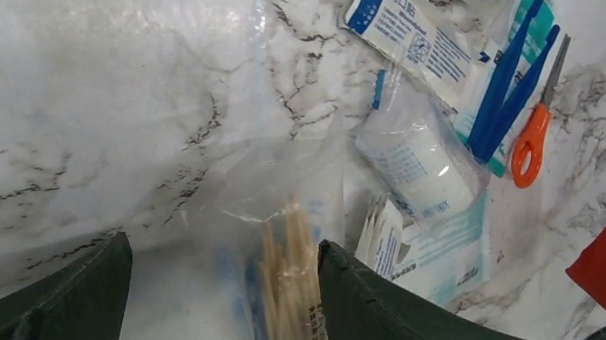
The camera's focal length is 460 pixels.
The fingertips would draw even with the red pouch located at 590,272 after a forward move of 0.06 m.
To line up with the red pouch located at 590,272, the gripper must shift right.
